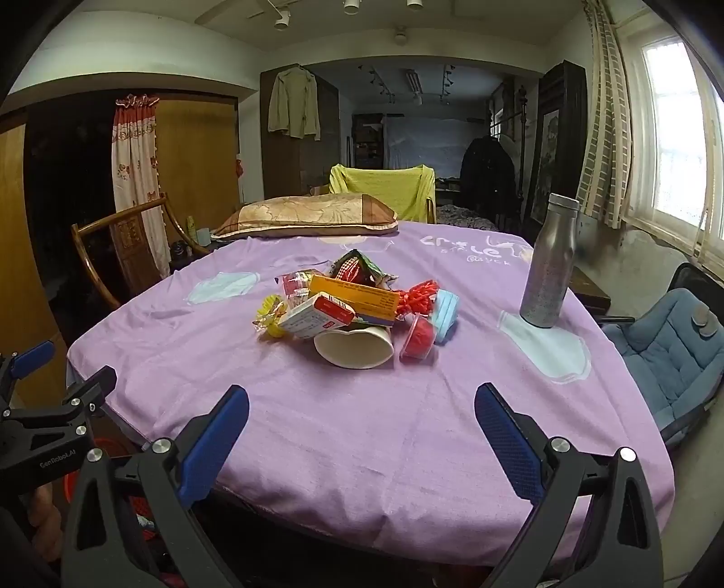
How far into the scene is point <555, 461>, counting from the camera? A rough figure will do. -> 6 cm from the camera.
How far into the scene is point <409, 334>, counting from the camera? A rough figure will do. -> 31 cm from the camera.
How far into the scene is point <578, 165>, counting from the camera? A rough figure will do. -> 118 cm from the camera.
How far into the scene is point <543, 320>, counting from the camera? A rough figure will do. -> 38 cm from the camera.
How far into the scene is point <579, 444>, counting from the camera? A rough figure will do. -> 19 cm from the camera.
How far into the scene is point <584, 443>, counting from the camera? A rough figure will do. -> 19 cm from the camera.
